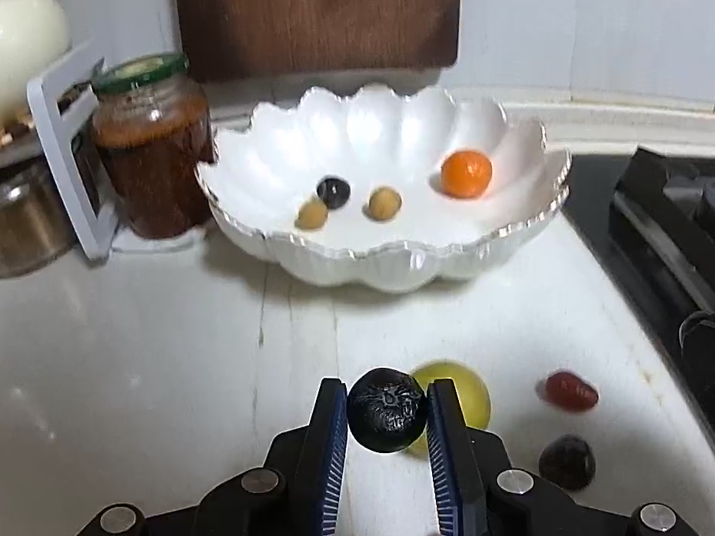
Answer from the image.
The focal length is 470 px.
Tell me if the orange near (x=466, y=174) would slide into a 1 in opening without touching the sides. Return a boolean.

False

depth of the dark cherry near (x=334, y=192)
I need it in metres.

0.380 m

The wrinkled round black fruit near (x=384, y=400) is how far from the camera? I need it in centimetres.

11.8 cm

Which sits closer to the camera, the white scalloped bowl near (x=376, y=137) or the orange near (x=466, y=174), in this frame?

The orange

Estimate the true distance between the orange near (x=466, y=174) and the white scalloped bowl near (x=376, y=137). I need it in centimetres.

12.3 cm

